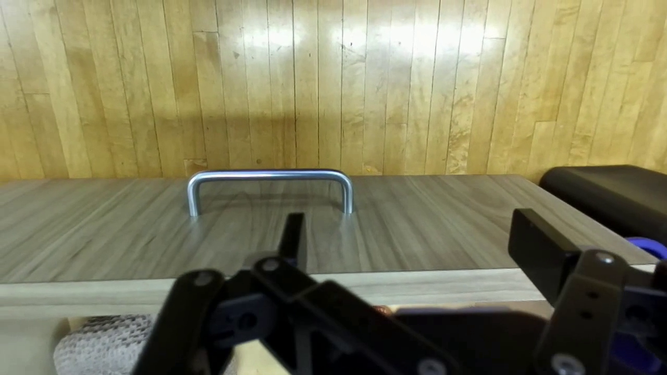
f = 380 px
Prompt: Compare the depth of the silver bar handle located at (x=268, y=176) and the spot at (x=614, y=28). Which is farther?
Response: The spot at (x=614, y=28) sits farther back.

Prompt: Less than 56 centimetres from the camera: is that where the spot at (x=311, y=177) is? Reply YES or NO.
Response: YES

Prompt: Compare the depth of the spot at (x=72, y=37) and the spot at (x=160, y=188). Which is farther?
Response: the spot at (x=72, y=37)

Prompt: Can you tell how far the spot at (x=408, y=282) is from the camera, in cm?
Response: The camera is 20.1 centimetres from the spot at (x=408, y=282).

Prompt: please estimate depth for the spot at (x=350, y=210)
[cm]
Response: The camera is 26.5 centimetres from the spot at (x=350, y=210).

